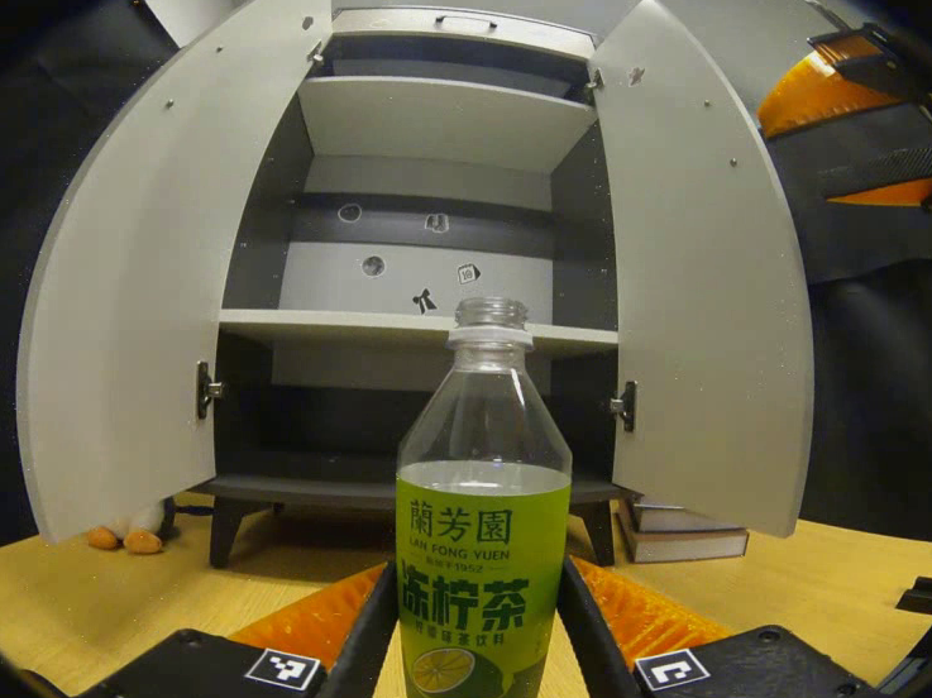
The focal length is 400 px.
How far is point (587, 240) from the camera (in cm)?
55.6
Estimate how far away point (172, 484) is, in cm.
23.9
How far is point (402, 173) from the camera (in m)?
0.65
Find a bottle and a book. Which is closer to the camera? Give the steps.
Bottle: at (486, 458), depth: about 11.4 cm
Book: at (705, 543), depth: about 42.3 cm
Compare the depths: 11.4 < 42.3
Answer: bottle
